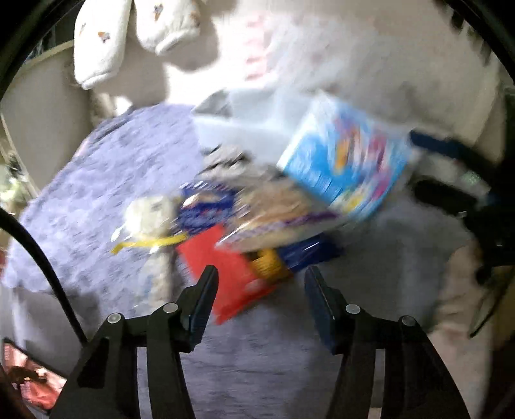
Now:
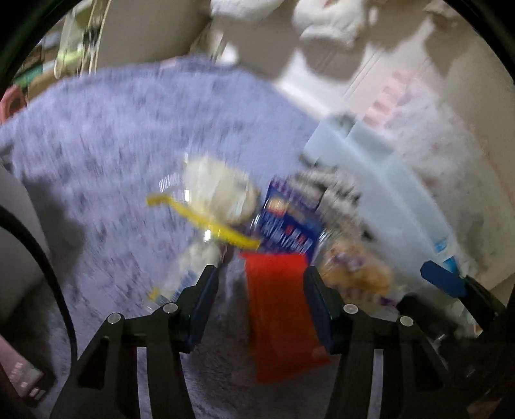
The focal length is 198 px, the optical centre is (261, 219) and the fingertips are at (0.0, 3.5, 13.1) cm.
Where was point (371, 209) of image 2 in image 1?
[270, 153]
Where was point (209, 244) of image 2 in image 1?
[158, 254]
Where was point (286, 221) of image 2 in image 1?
[202, 207]
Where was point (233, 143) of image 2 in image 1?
[152, 175]
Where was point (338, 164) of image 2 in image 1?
[222, 141]
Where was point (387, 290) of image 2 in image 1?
[315, 207]
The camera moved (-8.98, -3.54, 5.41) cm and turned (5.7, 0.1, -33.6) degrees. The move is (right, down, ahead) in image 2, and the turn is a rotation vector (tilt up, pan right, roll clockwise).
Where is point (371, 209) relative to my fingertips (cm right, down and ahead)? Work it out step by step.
Same point in image 1: (270, 153)
Lens distortion: too large to triangulate
Depth ≈ 21.0 cm
Right of the camera ≈ 13.1 cm
Down from the camera ≈ -1.2 cm
From the fingertips = (right, down, depth) − fingertips = (13.1, -1.2, 21.0) − (0.0, 3.5, 13.1) = (13.1, -4.7, 7.9) cm
Would the fingertips close on that exact spot? no
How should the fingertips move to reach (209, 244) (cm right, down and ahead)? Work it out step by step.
Same point in image 1: (158, 254)
Lens distortion: too large to triangulate
Depth ≈ 15.3 cm
Right of the camera ≈ -4.2 cm
Down from the camera ≈ 2.0 cm
From the fingertips = (right, down, depth) − fingertips = (-4.2, 2.0, 15.3) − (0.0, 3.5, 13.1) = (-4.2, -1.5, 2.2) cm
Would the fingertips close on that exact spot? no
